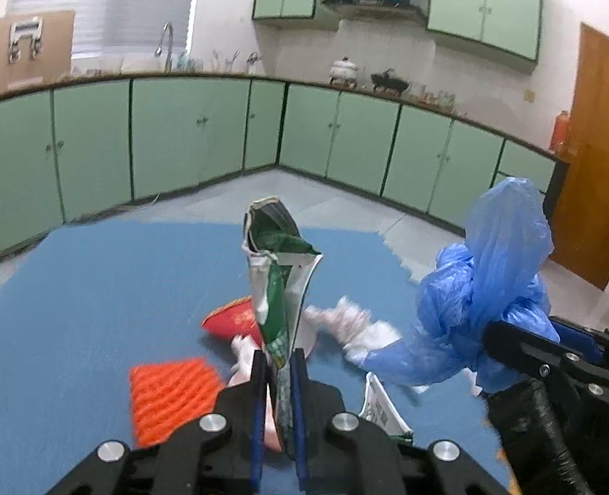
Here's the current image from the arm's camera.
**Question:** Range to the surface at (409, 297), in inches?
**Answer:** 15.5

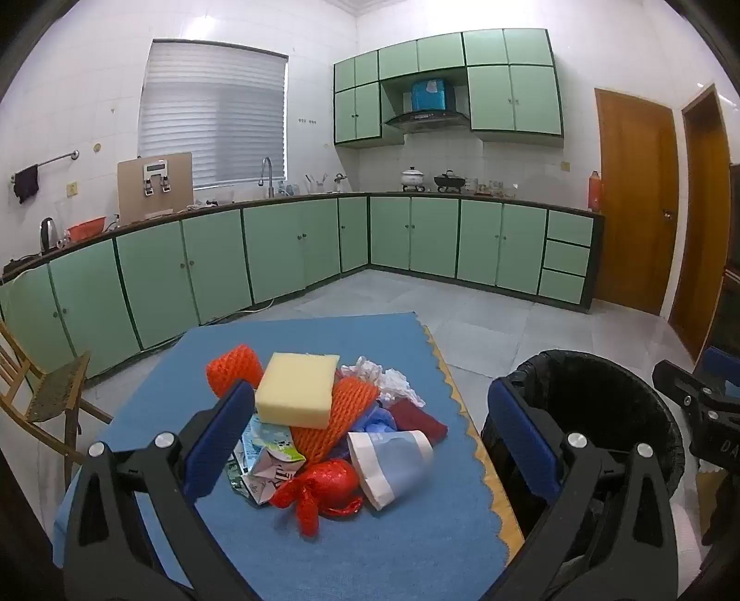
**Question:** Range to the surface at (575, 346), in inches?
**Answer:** 54.4

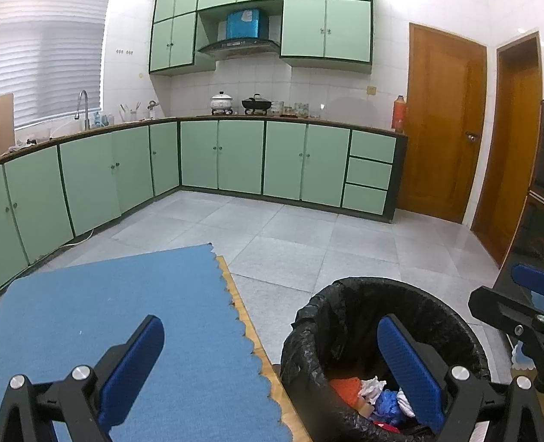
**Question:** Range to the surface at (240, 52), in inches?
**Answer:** 92.5

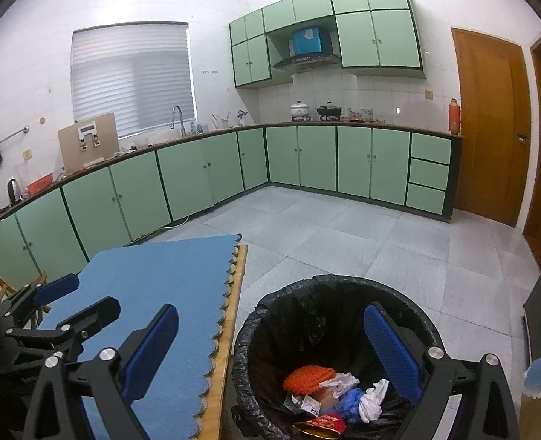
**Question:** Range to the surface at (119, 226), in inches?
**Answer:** 64.4

